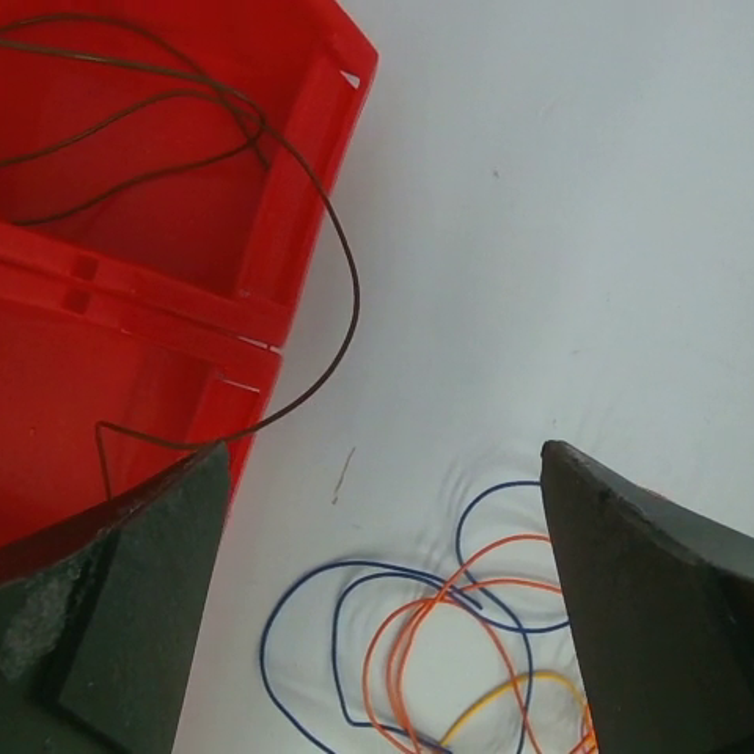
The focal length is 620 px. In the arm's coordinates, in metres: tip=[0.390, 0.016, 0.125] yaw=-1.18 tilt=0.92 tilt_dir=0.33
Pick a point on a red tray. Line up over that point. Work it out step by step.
Red tray: at (208, 244)
Where the gripper would land: (366, 433)
Offset right in the picture ≈ -0.065 m
Offset up in the picture ≈ 0.080 m
Picture right, in the arm's axes = (cos(yaw), sin(yaw)) = (cos(-1.18), sin(-1.18)) = (0.381, -0.925)
Picture up, in the arm's axes = (-sin(yaw), cos(yaw)) = (0.925, 0.381)
Move = offset right * picture right + offset up * picture up = -0.065 * (0.381, -0.925) + 0.080 * (0.925, 0.381) = (0.049, 0.091) m
New position = tip + move = (0.390, 0.016) + (0.049, 0.091) = (0.439, 0.107) m
Length of the move = sqrt(0.049^2 + 0.091^2) = 0.103 m
Lined up before the move (within 0.02 m)? 0.103 >= 0.02, so no
